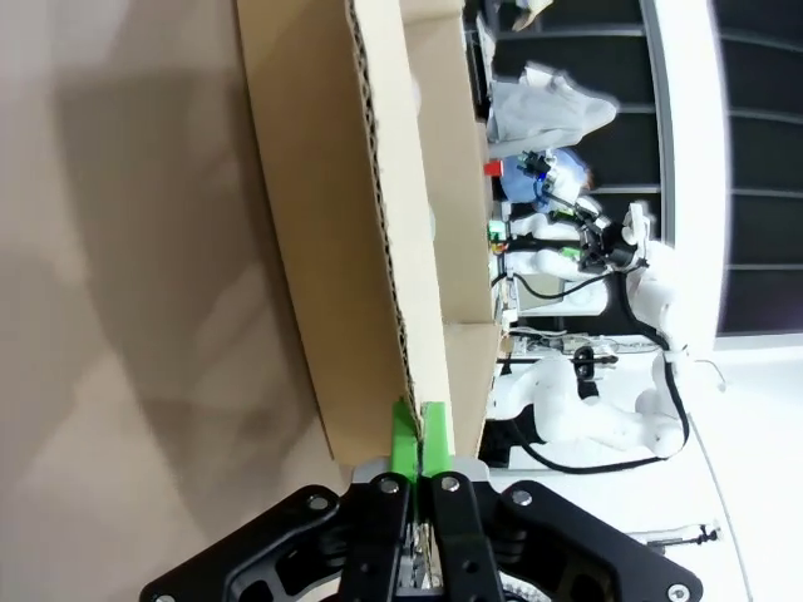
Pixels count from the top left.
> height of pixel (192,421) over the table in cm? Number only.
0.0
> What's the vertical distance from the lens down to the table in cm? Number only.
15.3
